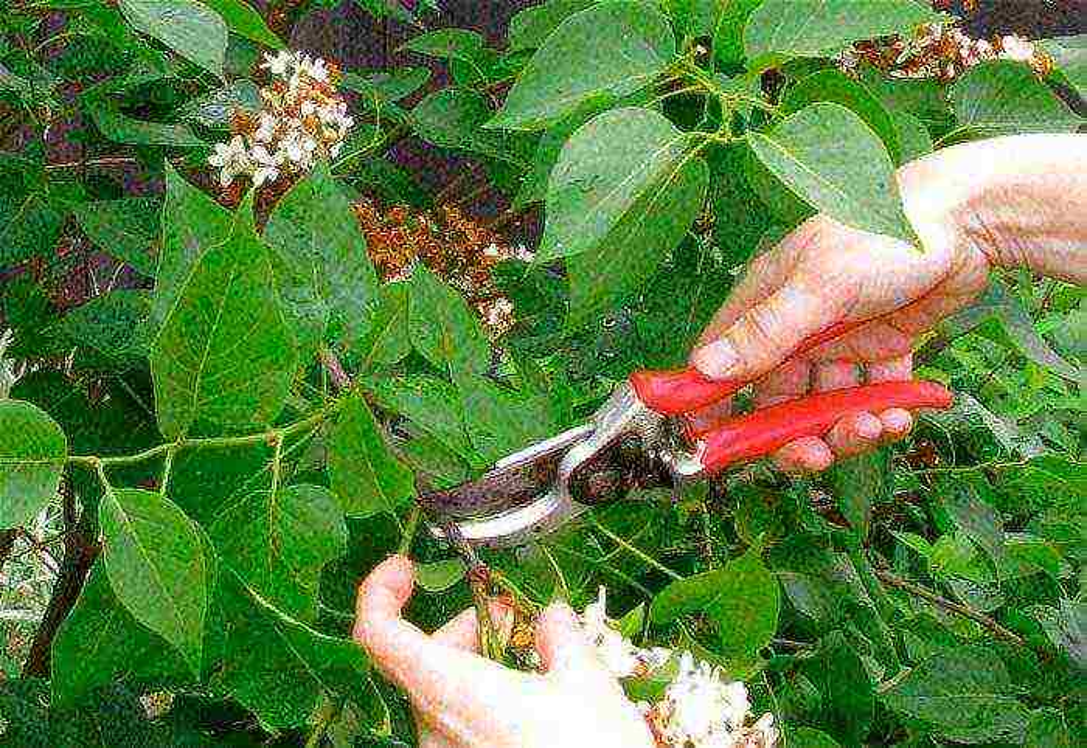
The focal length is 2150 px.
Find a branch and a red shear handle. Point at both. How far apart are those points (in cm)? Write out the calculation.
Branch: pixel (64, 582), depth ≈ 108.0 cm
Red shear handle: pixel (811, 419), depth ≈ 89.6 cm
Gap across the image ≈ 36.3 cm
Depth gap = 108.0 - 89.6 = 18.4 cm
Straight-line distance = √(gap across the image² + depth gap²) = √(36.3² + 18.4²) = 40.7 cm
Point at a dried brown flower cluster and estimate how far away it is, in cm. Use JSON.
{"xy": [941, 53], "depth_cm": 100.3}
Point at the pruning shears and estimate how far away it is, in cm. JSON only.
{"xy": [648, 449], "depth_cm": 84.7}
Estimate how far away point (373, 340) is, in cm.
75.4
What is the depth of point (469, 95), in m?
0.98
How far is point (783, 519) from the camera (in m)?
1.00
